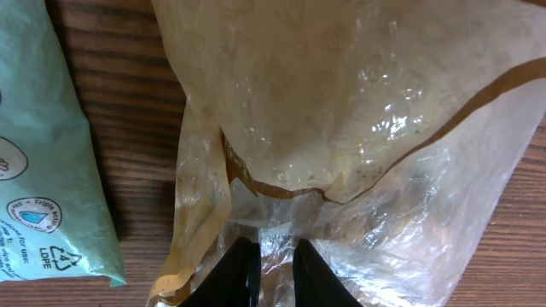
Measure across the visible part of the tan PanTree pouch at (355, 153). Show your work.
Physical size ≈ 13.8 cm
Endpoints: (179, 153), (522, 153)
Size in the image = 522 - 179 = 343 px
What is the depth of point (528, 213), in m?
0.131
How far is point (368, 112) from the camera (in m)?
0.097
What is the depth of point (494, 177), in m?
0.117
